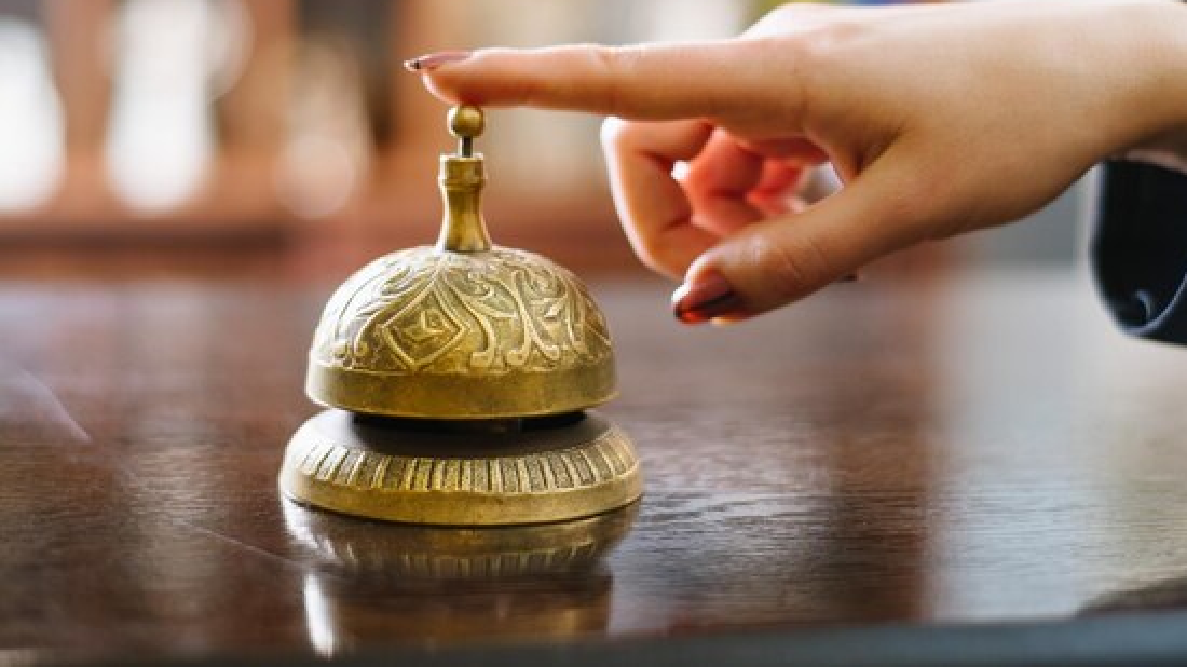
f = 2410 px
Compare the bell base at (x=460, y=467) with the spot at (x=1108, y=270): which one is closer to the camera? the bell base at (x=460, y=467)
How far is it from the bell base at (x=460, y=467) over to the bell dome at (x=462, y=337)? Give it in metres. 0.029 metres
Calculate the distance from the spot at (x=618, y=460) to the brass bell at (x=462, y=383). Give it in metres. 0.042 metres
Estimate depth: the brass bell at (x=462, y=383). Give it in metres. 0.530 metres
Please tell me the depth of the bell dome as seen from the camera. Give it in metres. 0.533 metres
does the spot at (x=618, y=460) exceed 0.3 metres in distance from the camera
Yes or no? yes
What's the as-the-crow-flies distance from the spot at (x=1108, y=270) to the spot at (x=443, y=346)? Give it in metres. 0.210 metres
